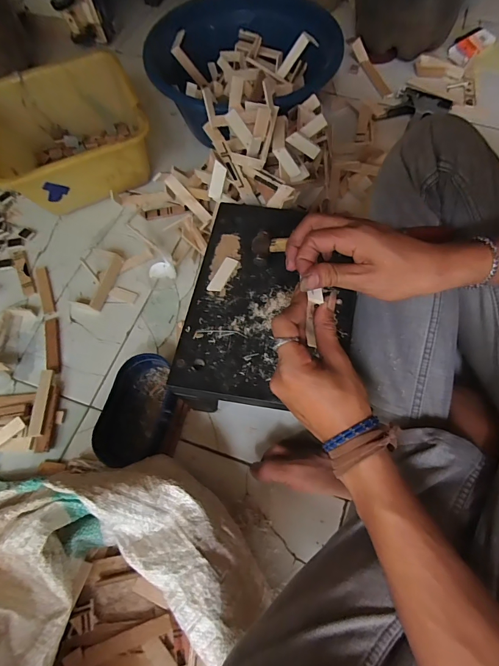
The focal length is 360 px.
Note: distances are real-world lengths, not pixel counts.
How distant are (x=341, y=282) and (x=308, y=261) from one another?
3.6 centimetres

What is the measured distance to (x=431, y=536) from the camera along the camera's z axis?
245 millimetres

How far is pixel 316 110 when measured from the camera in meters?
0.596

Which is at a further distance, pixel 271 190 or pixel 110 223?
pixel 110 223

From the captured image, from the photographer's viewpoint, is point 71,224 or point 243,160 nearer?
point 243,160

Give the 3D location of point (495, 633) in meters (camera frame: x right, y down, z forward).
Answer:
(0.154, 0.187, 0.208)

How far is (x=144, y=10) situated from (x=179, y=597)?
1.214 meters

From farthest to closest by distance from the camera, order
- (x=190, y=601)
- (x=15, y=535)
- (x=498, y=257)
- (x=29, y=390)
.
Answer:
(x=29, y=390)
(x=15, y=535)
(x=190, y=601)
(x=498, y=257)

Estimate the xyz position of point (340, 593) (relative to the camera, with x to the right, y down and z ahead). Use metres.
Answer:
(0.070, 0.199, 0.267)

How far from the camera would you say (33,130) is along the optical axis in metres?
0.743

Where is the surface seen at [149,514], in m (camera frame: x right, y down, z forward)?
(-0.099, 0.187, 0.380)

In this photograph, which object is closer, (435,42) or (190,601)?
(190,601)

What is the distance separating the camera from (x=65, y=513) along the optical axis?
1.291 feet

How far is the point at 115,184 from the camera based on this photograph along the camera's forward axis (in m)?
0.690

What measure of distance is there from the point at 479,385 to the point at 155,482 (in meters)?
0.417

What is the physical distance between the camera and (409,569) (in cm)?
23.9

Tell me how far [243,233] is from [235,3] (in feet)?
1.799

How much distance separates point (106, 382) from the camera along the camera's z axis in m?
0.580

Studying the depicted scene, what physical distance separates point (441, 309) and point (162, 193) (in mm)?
546

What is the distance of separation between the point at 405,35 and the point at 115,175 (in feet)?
2.208

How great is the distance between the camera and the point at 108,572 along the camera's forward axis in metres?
0.461

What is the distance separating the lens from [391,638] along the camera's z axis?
9.73 inches

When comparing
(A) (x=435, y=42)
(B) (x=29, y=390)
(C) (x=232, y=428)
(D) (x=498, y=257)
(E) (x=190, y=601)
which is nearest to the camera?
(D) (x=498, y=257)
